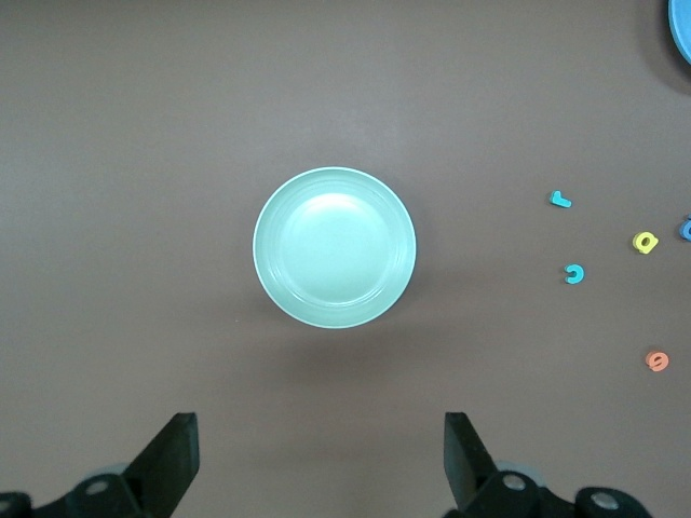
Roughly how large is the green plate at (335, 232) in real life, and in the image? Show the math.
Real size ≈ 19.5 cm
Edge pixels: (253, 247), (415, 247)
Size in pixels = 415 − 253 = 162 px
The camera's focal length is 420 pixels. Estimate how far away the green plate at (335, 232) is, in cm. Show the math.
Distance = focal length × real size ÷ size in pixels = 420 × 19.5 ÷ 162 = 50.6 cm
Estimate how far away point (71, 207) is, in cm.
51.9
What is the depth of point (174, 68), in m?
0.497
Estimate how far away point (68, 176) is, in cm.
51.4
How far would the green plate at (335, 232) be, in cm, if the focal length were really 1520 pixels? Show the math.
Distance = focal length × real size ÷ size in pixels = 1520 × 19.5 ÷ 162 = 183.0 cm
